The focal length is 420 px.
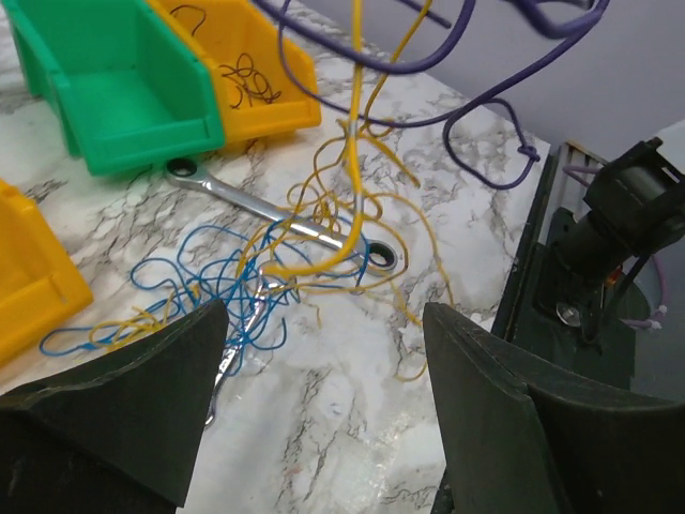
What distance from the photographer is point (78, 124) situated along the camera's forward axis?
31.3 cm

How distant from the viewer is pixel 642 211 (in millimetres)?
370

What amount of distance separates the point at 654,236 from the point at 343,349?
0.30 metres

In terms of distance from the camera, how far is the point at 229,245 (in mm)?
359

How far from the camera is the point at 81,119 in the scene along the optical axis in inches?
12.36

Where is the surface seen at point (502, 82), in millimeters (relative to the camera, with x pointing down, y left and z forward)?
(-293, -257, 681)

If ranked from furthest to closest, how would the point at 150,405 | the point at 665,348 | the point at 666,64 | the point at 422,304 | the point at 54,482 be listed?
the point at 666,64
the point at 665,348
the point at 422,304
the point at 150,405
the point at 54,482

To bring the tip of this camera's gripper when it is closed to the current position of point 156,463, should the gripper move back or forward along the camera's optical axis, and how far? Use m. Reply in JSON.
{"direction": "back", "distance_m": 0.056}

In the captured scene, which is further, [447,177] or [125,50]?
[447,177]

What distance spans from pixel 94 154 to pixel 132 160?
0.03 m

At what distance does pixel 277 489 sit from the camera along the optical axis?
0.26m

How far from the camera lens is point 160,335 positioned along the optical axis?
0.11 meters

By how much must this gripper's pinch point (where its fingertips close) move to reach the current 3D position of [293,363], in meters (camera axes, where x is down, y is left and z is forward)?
(0.056, 0.032, 0.160)

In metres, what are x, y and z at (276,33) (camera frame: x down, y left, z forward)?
(-0.253, 0.076, 0.460)

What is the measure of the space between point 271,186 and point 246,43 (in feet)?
0.68

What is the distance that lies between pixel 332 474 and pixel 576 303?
31.6 centimetres

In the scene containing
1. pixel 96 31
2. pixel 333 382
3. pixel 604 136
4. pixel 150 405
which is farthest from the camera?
pixel 604 136

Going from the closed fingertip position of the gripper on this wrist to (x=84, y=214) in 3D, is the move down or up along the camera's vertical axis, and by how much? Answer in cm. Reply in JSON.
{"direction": "up", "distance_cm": 5.7}

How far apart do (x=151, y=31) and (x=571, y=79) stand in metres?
0.58

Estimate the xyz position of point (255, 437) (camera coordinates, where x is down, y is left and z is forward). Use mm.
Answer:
(113, 58, 269)

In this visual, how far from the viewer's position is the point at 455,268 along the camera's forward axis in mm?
427

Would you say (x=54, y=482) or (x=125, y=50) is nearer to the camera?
(x=54, y=482)

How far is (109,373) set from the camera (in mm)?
82

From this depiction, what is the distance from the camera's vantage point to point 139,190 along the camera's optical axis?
0.37m

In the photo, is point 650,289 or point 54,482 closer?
point 54,482

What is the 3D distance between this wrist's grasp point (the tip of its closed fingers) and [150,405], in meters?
0.07

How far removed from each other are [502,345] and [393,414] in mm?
226
